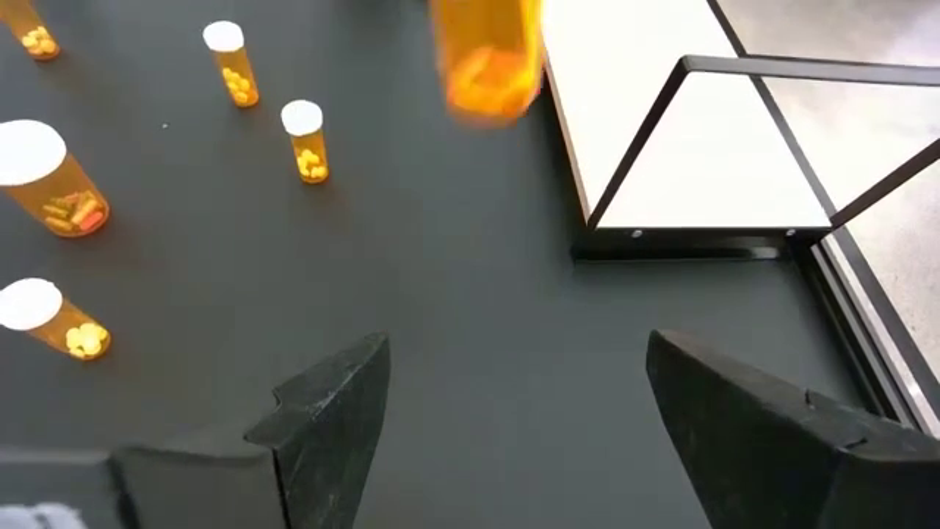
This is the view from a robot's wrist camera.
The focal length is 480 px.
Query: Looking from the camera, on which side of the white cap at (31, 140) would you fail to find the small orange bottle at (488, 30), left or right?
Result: left
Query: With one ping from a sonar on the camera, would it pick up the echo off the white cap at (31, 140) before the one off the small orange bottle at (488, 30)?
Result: no
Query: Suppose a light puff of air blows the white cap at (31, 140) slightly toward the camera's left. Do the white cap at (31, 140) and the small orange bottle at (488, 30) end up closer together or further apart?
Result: further apart
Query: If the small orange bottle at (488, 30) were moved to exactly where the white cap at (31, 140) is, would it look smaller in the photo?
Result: yes
